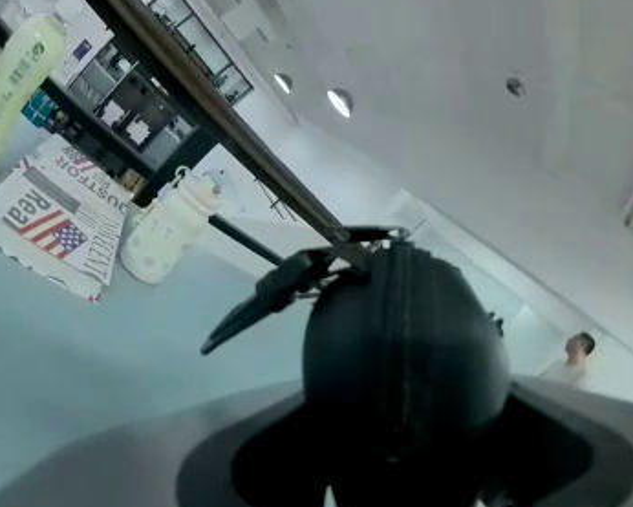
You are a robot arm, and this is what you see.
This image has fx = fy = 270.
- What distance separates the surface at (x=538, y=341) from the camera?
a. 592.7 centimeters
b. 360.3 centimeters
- b. 360.3 centimeters
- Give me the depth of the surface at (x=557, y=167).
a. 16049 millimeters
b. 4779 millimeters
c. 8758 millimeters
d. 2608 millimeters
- d. 2608 millimeters
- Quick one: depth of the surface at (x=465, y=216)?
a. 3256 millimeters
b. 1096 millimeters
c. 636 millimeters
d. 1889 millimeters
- a. 3256 millimeters
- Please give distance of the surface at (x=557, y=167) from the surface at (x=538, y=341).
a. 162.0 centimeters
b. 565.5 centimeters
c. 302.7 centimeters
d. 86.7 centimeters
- c. 302.7 centimeters
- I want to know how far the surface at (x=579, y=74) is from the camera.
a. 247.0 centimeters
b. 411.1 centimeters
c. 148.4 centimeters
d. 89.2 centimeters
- c. 148.4 centimeters
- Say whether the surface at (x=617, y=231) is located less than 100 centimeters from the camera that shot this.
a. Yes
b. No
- b. No
